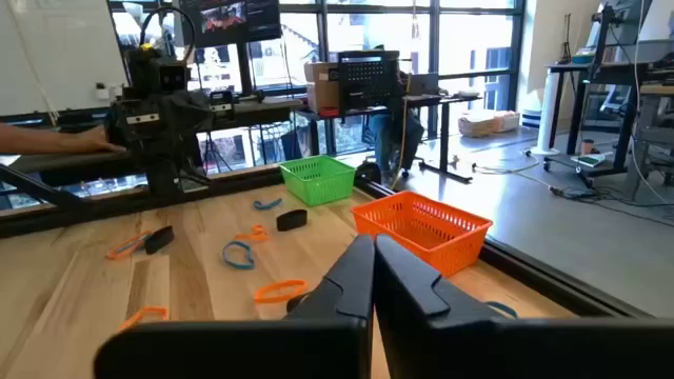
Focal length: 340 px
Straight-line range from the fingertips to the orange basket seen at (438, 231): 38 cm.
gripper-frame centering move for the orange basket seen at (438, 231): Right 12 cm, down 16 cm.
